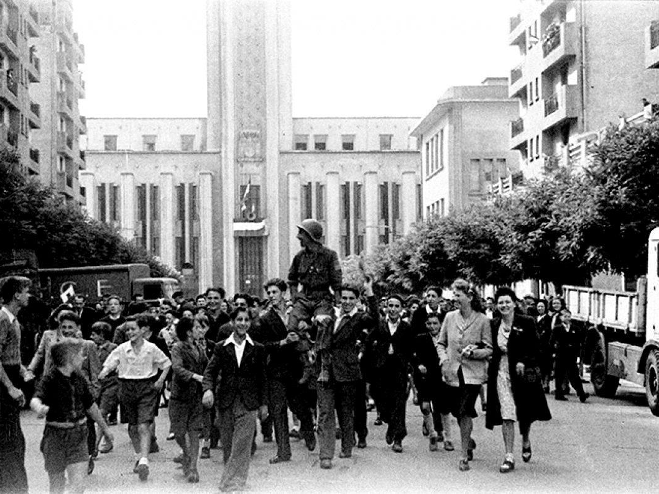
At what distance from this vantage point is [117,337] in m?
12.5

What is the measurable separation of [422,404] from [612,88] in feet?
107

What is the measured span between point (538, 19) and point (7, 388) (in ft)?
140

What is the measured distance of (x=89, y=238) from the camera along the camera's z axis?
41983 mm

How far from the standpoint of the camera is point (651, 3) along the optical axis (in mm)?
44382

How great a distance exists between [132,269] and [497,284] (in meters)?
13.2

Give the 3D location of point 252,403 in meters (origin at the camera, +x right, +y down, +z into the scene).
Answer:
(-0.71, 1.43, 9.57)

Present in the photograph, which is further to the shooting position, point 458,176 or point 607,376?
point 458,176

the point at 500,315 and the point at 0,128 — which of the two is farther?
the point at 0,128

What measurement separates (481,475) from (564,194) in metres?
17.1

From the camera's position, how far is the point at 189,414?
1030 centimetres

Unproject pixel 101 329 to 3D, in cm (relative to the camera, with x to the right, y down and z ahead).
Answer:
(-286, 104, 1315)

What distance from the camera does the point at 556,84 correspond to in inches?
1811

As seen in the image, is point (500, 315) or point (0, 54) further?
point (0, 54)

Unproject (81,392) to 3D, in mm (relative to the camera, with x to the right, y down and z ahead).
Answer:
(-1985, 1163, 8376)

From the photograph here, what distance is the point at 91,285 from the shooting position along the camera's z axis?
114 feet

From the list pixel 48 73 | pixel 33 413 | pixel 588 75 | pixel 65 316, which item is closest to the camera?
pixel 65 316

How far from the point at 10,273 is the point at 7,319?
38.0ft

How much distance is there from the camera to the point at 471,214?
135 ft

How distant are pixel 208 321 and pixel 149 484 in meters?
3.26

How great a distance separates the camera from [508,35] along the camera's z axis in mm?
52829

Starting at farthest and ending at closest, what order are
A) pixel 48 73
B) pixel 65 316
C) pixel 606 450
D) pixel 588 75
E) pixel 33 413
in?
pixel 48 73, pixel 588 75, pixel 33 413, pixel 606 450, pixel 65 316

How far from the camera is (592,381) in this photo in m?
19.2
